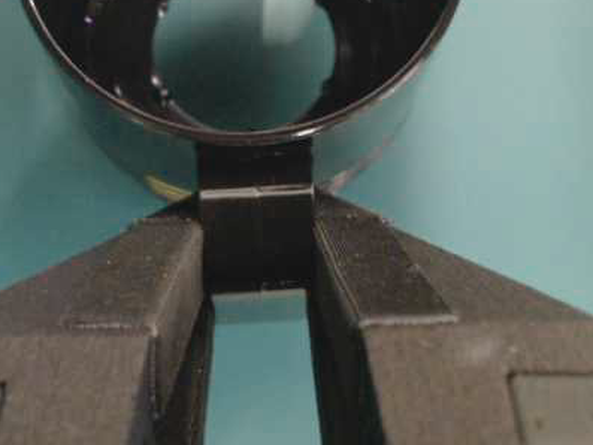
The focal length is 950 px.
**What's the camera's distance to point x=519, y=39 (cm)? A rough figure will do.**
24 cm

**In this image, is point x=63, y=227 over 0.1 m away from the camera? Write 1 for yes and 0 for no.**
1

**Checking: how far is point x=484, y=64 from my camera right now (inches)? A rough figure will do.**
9 in

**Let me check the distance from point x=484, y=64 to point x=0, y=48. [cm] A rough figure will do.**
12 cm

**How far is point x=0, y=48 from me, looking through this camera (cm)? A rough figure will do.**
23 cm

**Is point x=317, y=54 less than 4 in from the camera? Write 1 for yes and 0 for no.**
0

